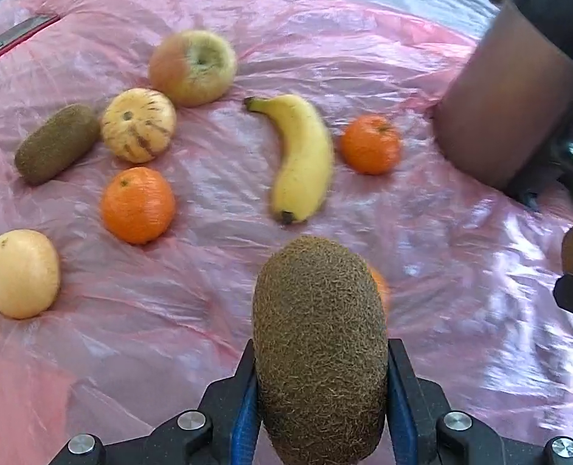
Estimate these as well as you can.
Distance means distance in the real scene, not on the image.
[request] What is the distance between pixel (217, 158) and pixel (6, 285), measured point to point?
[reply] 16.2 centimeters
[request] Say which is nearer to the lens: pixel (71, 314) or pixel (401, 389).
[reply] Pixel (401, 389)
[request] What's the depth of pixel (558, 414) in this frame?
[reply] 16.9 centimeters
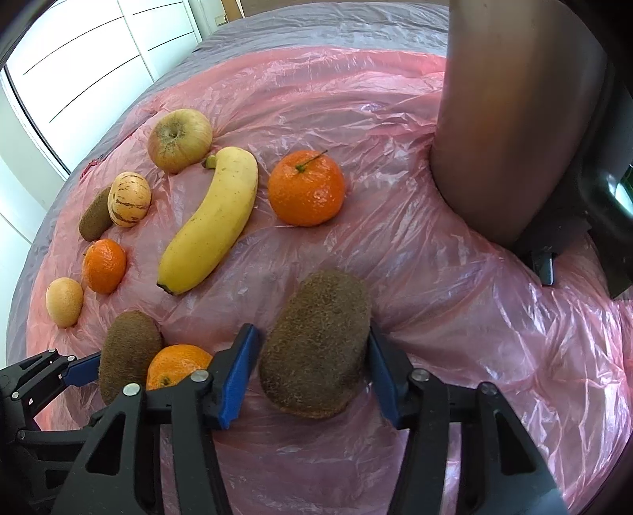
[request] What is the distance between pixel (290, 187) and pixel (454, 199), measured point to point?
[reply] 10.6 centimeters
[request] Say which is nearer to the lens: pixel (454, 199) or pixel (156, 102).
[reply] Pixel (454, 199)
[request] What's the depth of pixel (347, 325) in this frame?
[reply] 9.5 centimeters
